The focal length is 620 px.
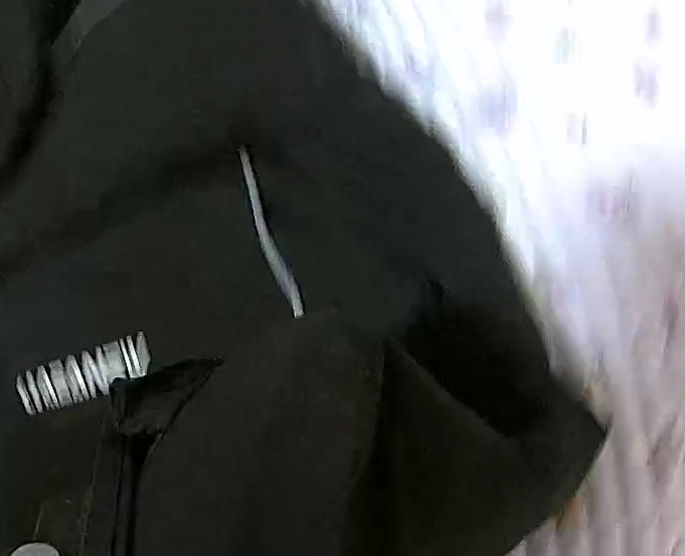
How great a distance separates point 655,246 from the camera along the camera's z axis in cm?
17.1

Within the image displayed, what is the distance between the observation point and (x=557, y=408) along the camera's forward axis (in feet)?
0.555

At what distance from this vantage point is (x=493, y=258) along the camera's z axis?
18.7cm

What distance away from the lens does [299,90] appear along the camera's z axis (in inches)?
8.59

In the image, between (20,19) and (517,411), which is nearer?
(517,411)

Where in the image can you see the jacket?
(83, 137)

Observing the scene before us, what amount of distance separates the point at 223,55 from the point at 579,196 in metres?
0.139

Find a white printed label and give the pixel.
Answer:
(83,388)

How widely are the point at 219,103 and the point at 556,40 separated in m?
0.126

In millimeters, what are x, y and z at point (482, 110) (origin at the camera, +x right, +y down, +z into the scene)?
(49, -55, 200)

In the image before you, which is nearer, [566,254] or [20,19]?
[566,254]

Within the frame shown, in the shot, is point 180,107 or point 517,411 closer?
point 517,411

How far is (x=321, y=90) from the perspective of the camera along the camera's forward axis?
0.217 metres

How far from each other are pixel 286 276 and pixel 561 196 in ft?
0.310

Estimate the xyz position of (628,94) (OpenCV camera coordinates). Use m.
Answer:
(0.097, -0.057, 0.181)

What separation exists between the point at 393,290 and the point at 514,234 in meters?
0.042

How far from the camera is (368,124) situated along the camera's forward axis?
210 millimetres

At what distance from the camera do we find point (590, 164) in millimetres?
183

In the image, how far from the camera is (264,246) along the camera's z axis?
8.31 inches
